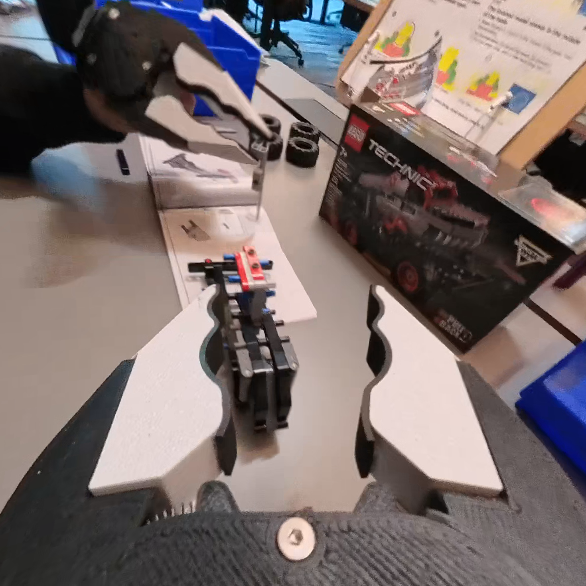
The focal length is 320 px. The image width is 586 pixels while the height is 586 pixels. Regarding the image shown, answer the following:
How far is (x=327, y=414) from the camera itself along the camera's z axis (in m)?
0.262

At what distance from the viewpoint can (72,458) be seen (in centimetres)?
6.3

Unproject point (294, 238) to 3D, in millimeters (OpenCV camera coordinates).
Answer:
(1, -68, 413)

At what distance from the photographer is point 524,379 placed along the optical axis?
330mm

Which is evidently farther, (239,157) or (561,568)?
(239,157)

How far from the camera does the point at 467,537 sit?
1.86 inches

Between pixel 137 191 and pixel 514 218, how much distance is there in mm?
407

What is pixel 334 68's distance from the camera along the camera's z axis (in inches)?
153.25

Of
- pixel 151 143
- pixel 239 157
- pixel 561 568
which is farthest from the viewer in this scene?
pixel 151 143

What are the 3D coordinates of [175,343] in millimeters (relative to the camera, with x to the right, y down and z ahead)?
(-35, 15, 95)

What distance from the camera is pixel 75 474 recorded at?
60 mm

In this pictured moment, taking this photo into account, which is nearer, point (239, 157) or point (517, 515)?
point (517, 515)

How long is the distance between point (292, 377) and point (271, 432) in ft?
0.196

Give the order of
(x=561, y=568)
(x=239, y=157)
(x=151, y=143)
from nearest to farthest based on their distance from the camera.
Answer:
(x=561, y=568) < (x=239, y=157) < (x=151, y=143)

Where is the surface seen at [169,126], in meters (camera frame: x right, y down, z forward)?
(-0.109, -0.146, 0.296)

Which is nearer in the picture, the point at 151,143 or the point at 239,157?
the point at 239,157

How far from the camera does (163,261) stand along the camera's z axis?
1.119 feet

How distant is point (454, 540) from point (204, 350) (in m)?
0.072

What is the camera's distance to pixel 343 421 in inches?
10.22

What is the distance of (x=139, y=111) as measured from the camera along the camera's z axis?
11.49 inches

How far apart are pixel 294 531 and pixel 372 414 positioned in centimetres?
3.1

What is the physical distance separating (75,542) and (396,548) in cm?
5.1

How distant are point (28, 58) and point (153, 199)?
157 mm
